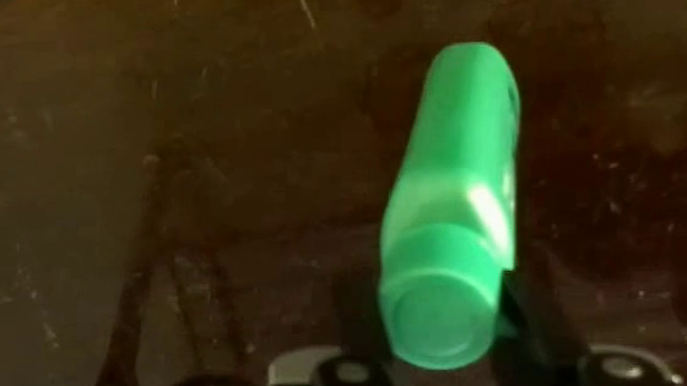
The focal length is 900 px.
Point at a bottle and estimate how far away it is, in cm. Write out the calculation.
Pixel: (460, 155)
Edge pixels: (387, 203), (515, 208)
Apparent size = √((515 − 387)² + (208 − 203)²) = 128 px
Actual size ≈ 2.5 cm
Depth = focal length × actual size / apparent size = 900 × 2.5 / 128 = 17.6 cm
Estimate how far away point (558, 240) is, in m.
0.371
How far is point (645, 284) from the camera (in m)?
0.379
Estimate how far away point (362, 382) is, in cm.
12.5
